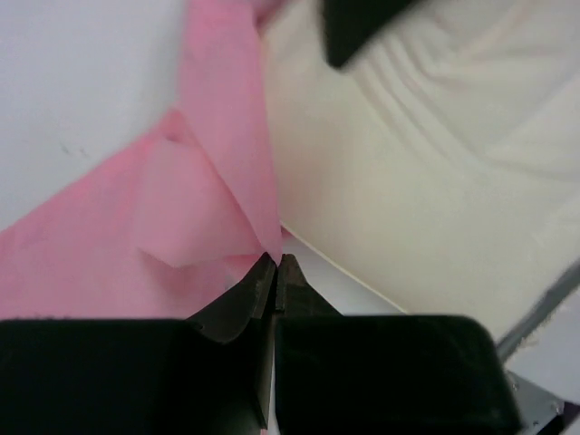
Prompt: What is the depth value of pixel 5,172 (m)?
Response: 0.346 m

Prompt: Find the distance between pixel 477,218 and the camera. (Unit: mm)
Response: 273 mm

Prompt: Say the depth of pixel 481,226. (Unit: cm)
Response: 27.5 cm

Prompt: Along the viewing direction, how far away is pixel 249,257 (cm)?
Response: 32.8 cm

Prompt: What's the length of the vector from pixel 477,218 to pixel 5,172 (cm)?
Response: 43.5 cm

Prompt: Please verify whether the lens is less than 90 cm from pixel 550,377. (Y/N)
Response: Y

